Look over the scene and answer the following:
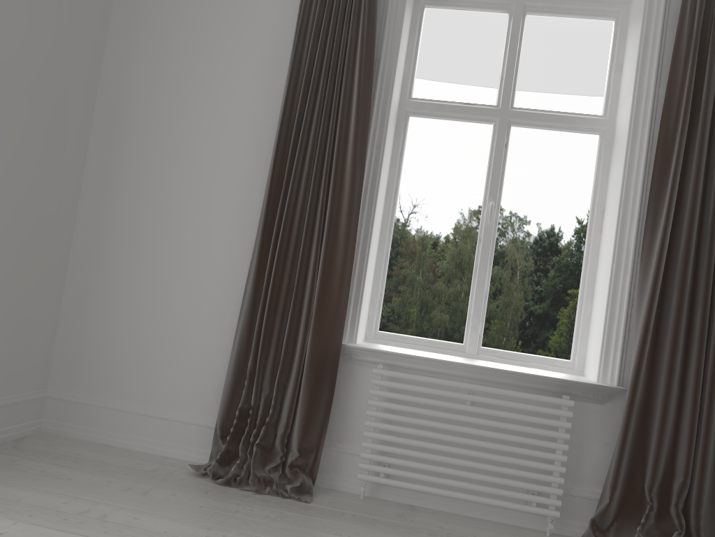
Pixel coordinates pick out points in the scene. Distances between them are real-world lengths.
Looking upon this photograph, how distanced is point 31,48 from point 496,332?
256 cm

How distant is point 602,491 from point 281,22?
266cm

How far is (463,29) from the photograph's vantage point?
3336 millimetres

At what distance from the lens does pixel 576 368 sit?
122 inches

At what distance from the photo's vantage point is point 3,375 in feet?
9.31

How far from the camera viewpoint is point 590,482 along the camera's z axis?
274 centimetres

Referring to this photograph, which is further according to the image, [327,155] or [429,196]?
[429,196]

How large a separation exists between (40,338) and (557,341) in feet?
8.47

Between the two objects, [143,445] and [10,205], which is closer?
[10,205]

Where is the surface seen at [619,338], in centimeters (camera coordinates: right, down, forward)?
(117, 31, 277)

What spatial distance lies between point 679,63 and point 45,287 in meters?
3.12

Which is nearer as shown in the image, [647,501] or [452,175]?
[647,501]

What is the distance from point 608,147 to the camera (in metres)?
3.15

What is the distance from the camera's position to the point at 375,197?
3010mm

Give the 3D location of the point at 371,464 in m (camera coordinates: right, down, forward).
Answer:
(0.06, 0.88, 2.79)

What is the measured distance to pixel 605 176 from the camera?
3.14 meters

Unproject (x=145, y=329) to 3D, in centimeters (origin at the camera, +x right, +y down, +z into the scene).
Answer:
(-106, 31, 310)

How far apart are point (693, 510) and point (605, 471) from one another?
362 millimetres

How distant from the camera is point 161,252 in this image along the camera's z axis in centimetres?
312

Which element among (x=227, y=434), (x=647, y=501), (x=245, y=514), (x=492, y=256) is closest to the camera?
(x=245, y=514)

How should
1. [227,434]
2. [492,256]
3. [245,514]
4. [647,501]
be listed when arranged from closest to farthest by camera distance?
[245,514]
[647,501]
[227,434]
[492,256]

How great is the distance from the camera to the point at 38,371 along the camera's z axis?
121 inches

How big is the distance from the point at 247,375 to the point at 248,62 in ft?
5.11
